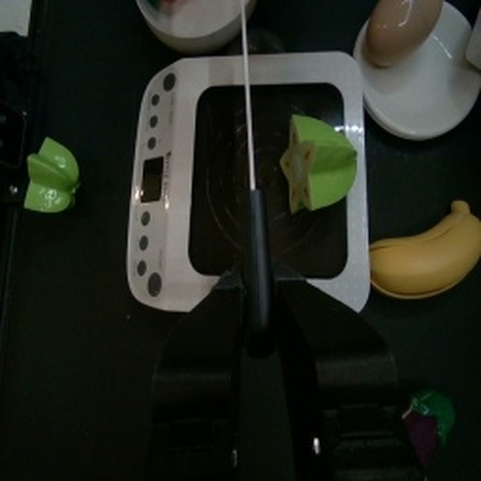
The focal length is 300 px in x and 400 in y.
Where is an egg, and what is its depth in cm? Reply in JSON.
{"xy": [404, 23], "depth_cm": 21.9}
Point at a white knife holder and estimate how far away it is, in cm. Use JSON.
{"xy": [162, 179], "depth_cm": 22.8}
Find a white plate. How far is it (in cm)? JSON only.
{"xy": [436, 104], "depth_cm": 23.7}
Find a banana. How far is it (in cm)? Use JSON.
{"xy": [419, 254], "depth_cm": 20.1}
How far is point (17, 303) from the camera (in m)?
0.250
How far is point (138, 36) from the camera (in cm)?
28.7
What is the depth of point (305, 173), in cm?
17.8
